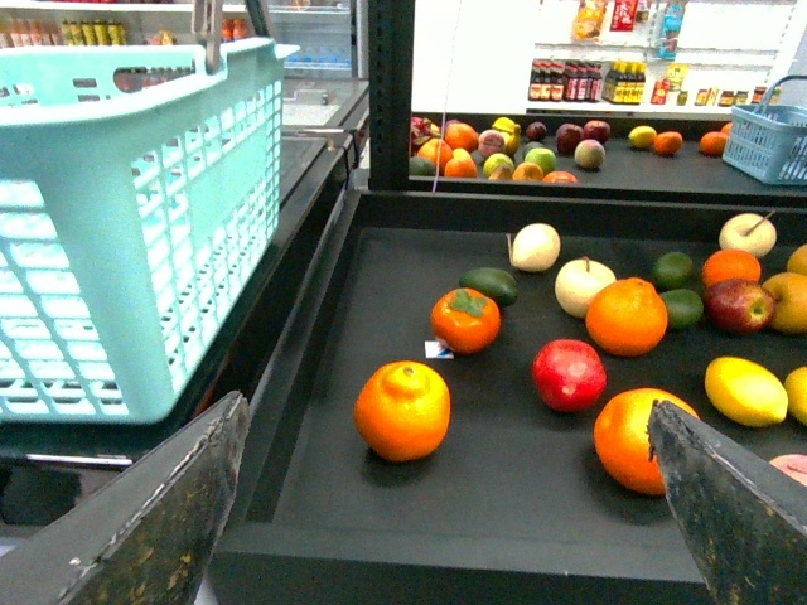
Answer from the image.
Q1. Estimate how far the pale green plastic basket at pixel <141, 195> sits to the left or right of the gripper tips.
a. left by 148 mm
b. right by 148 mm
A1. a.

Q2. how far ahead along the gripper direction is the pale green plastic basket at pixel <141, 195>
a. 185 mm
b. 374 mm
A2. a.

